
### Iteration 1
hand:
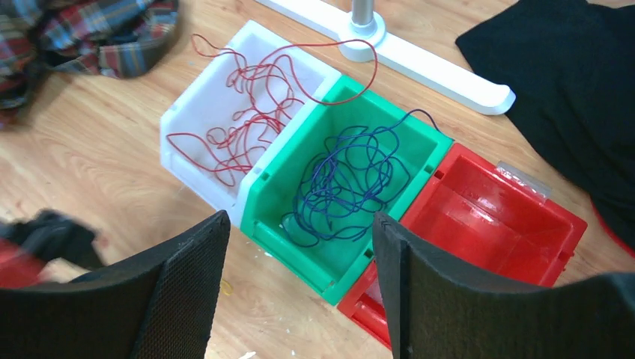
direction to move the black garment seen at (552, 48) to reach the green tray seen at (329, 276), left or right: left
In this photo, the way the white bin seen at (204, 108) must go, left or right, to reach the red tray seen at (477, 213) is right.

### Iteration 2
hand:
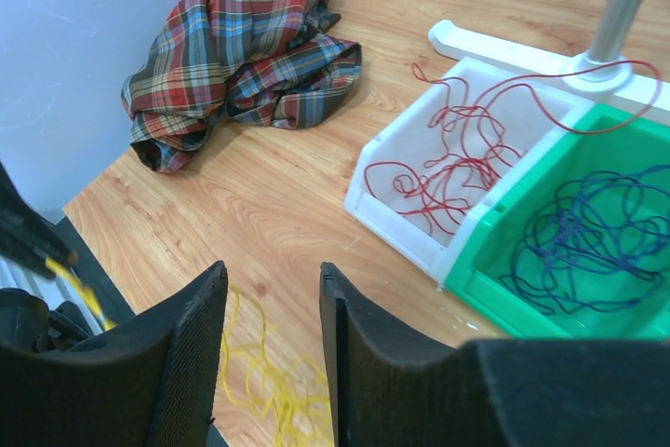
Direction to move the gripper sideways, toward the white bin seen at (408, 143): right.
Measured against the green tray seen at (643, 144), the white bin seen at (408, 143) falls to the left in the image.
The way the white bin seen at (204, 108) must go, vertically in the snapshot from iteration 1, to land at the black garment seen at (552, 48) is up.
